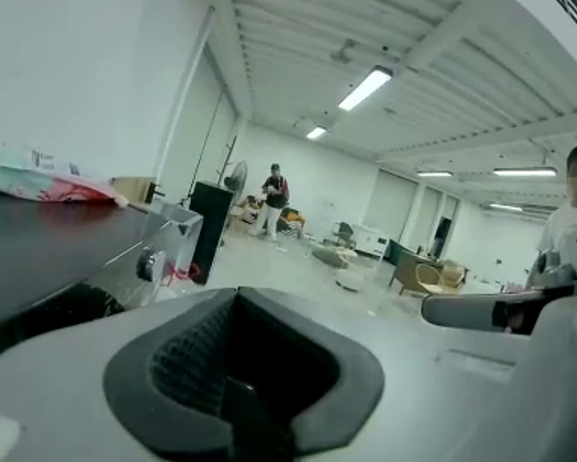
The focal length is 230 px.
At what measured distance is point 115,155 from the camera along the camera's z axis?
1.06 m

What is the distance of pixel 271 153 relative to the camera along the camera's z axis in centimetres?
477.2

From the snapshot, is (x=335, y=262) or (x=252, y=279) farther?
(x=335, y=262)

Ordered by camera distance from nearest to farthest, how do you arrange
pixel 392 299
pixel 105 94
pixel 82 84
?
pixel 82 84
pixel 105 94
pixel 392 299

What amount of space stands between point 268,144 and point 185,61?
3389 millimetres

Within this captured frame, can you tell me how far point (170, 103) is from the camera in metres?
1.45

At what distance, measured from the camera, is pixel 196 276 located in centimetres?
225.7

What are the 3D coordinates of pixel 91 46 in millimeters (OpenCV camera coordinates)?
(-815, -759, 533)

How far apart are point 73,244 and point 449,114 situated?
3.77 m

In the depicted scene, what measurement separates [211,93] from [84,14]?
2.38 m

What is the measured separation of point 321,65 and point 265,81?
3.853ft

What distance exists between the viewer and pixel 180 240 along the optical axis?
1432 mm

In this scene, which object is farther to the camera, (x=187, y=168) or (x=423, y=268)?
(x=423, y=268)

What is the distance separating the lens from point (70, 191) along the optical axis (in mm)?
292

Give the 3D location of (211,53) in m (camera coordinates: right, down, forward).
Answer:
(-0.836, -2.057, 2.050)

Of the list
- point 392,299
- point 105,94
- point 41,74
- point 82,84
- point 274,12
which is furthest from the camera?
point 392,299

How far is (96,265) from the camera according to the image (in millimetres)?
213

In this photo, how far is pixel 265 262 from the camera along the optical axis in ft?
11.60

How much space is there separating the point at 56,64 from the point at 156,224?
0.84 meters

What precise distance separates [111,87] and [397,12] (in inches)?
83.37

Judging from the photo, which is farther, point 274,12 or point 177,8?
point 274,12

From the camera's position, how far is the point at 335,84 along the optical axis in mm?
2760

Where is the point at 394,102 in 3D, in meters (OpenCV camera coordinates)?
(1.543, -1.681, 2.804)
